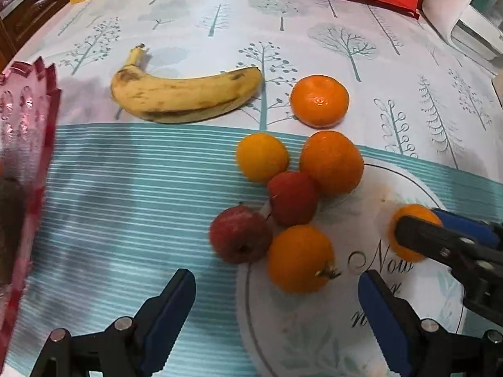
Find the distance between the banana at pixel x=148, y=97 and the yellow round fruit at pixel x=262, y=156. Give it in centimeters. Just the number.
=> 9.8
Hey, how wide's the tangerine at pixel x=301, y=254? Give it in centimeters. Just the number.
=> 3.7
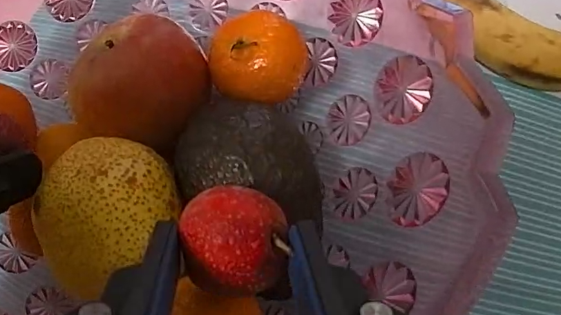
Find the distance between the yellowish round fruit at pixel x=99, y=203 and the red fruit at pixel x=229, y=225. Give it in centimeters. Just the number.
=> 4.8
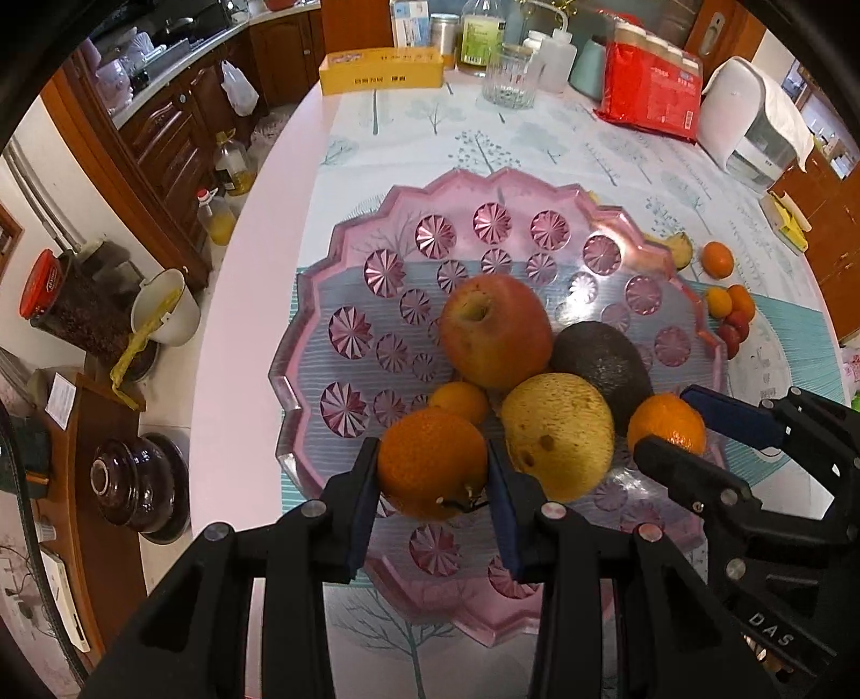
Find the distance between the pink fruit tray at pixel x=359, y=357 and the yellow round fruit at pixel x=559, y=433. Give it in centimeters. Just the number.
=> 11.1
